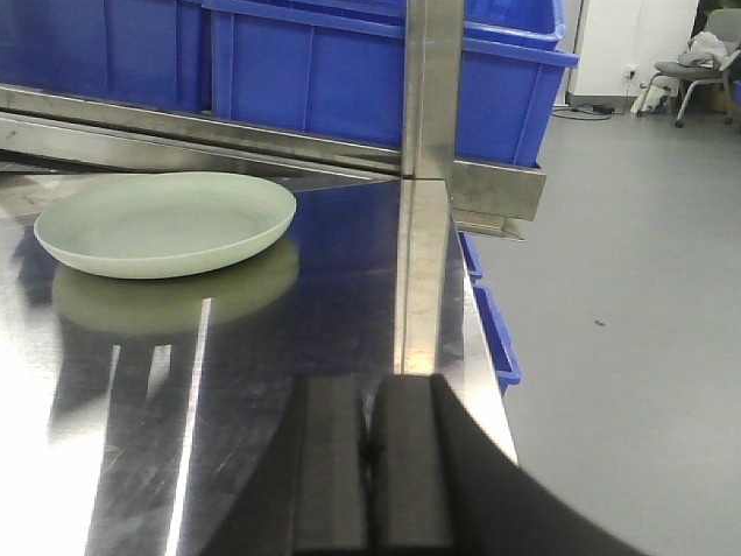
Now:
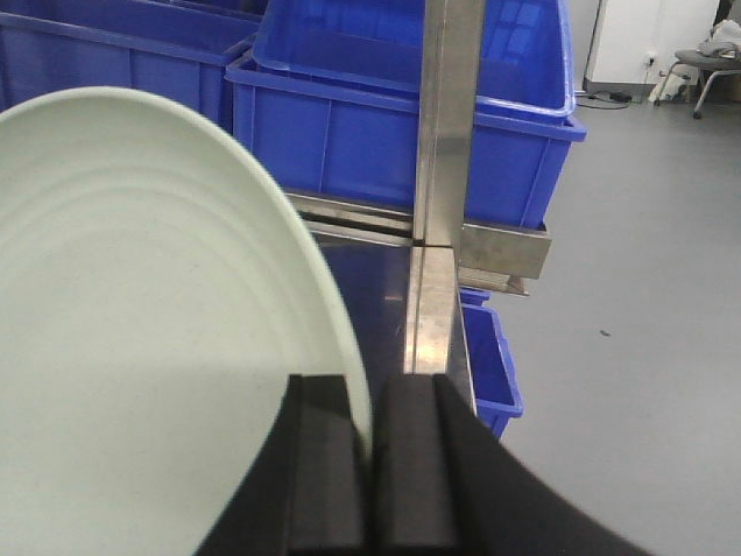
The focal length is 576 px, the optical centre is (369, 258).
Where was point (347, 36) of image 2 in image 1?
out of view
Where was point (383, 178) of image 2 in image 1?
[370, 115]
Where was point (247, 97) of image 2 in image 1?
[225, 27]
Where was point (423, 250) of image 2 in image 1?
[413, 183]
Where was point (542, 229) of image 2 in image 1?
[536, 167]
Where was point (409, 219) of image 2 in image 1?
[397, 158]
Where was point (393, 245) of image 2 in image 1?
[381, 181]
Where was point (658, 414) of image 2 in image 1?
[658, 398]
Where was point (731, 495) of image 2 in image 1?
[738, 475]
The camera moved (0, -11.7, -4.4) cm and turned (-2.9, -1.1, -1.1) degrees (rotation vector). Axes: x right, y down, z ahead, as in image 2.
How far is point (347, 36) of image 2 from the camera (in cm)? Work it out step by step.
Same point in image 1: out of view, so can't triangulate
Depth ≈ 99.7 cm
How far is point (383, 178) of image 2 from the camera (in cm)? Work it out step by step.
Same point in image 1: (370, 115)
Lens distortion: small
Without the rotation = (370, 115) rotated by (2.9, 1.1, 1.1) degrees = (384, 84)
Shift in y = 84 - 178 = -94 px
Pixels from centre = 84 - 258 = -174 px
Depth = (focal length · move down - pixels from centre · move ahead) / shift = (576 · (-11.7) - (-174) · (-4.4)) / (-94) = (-6739.2 - 765.6) / (-94) = -7504.8 / (-94) = 79.8 cm
